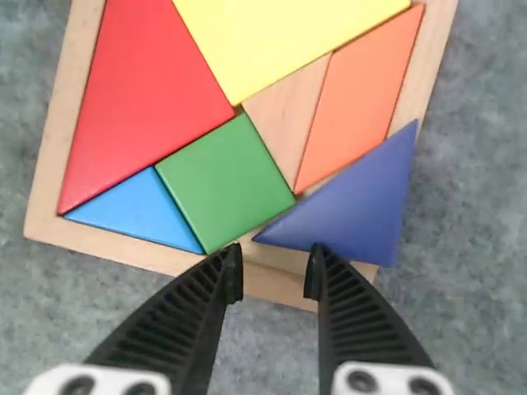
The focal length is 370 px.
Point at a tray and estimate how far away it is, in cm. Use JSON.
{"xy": [50, 165], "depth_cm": 12.7}
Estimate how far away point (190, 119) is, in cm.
12.6
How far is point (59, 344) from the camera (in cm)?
14.1
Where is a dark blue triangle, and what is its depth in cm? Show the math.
Pixel: (354, 206)
Endpoints: (334, 177), (394, 260)
Span in pixels = sqrt((394 - 334)**2 + (260 - 177)**2) = 102 px
True span ~ 3.5 cm
Distance = focal length * true span / span in pixels = 370 * 3.5 / 102 = 12.7 cm
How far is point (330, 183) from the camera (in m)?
0.12
